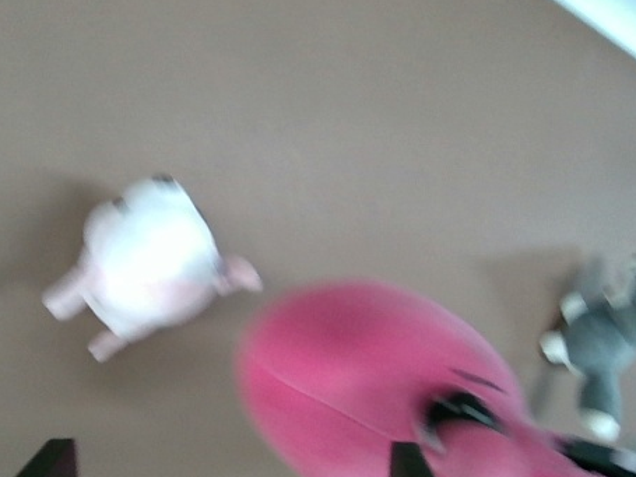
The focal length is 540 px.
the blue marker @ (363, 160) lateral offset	Not in the image.
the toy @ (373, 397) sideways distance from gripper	2.9 inches right.
